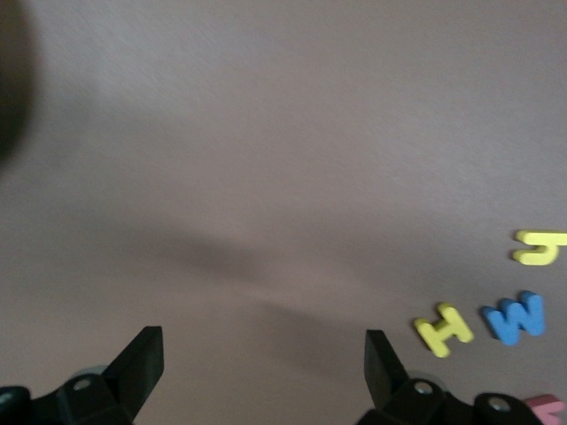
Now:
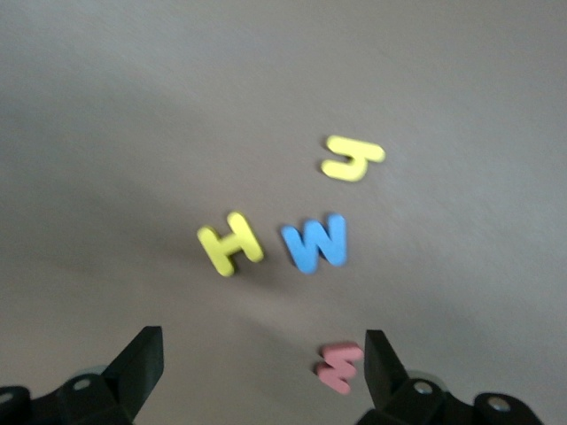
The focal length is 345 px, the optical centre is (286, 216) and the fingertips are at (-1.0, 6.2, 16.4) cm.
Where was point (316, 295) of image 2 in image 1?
[517, 360]
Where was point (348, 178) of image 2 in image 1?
[541, 263]
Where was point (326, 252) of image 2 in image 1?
[526, 326]
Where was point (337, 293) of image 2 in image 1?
[535, 357]
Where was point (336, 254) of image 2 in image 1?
[535, 327]
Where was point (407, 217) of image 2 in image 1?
out of view
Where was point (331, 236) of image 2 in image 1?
[531, 313]
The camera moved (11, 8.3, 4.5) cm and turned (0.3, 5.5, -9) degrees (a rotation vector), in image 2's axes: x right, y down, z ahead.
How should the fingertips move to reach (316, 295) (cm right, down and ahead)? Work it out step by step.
In image 1: (517, 360)
Lens distortion: small
Without the rotation = (517, 360) rotated by (-0.3, -5.5, 9) degrees = (449, 385)
Parallax in x = 449 - 316 = 133 px
Pixels from centre = 449 - 286 = 163 px
Depth = (focal length * move right - pixels from centre * move ahead) / parallax = (345 * 11 - 163 * 4.5) / 133 = (3795 - 733.5) / 133 = 3061.5 / 133 = 23.0 cm
Right of the camera = (x - centre x) * depth / focal length = (316 - 286) * 23.0 / 345 = 2.0 cm
Down from the camera = (y - centre y) * depth / focal length = (295 - 216) * 23.0 / 345 = 5.3 cm
Offset = (right, down, depth) - fingertips = (2.0, 5.3, 23.0) - (-1.0, 6.2, 16.4) = (3.0, -0.9, 6.6) cm
Between the fingers? no
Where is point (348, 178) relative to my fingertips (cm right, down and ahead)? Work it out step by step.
In image 1: (541, 263)
Lens distortion: small
Without the rotation = (541, 263) rotated by (-0.3, -5.5, 9) degrees = (484, 296)
Parallax in x = 484 - 348 = 136 px
Pixels from centre = 484 - 286 = 198 px
Depth = (focal length * move right - pixels from centre * move ahead) / parallax = (345 * 11 - 198 * 4.5) / 136 = (3795 - 891) / 136 = 2904 / 136 = 21.4 cm
Right of the camera = (x - centre x) * depth / focal length = (348 - 286) * 21.4 / 345 = 3.8 cm
Down from the camera = (y - centre y) * depth / focal length = (178 - 216) * 21.4 / 345 = -2.4 cm
Offset = (right, down, depth) - fingertips = (3.8, -2.4, 21.4) - (-1.0, 6.2, 16.4) = (4.8, -8.6, 5.0) cm
Between the fingers? no
